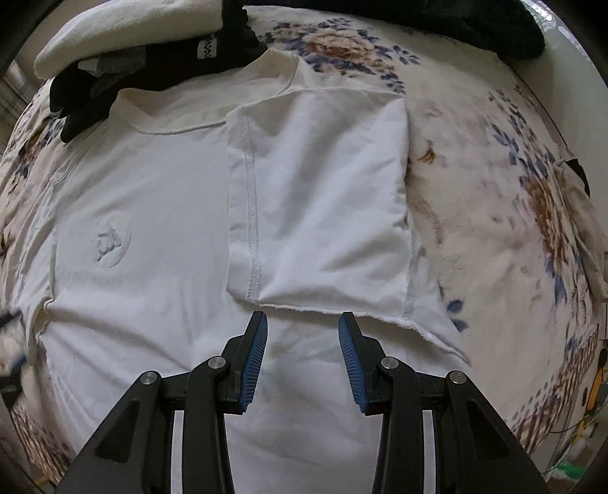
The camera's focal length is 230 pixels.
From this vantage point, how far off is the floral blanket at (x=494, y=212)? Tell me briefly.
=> Close to 15.8cm.
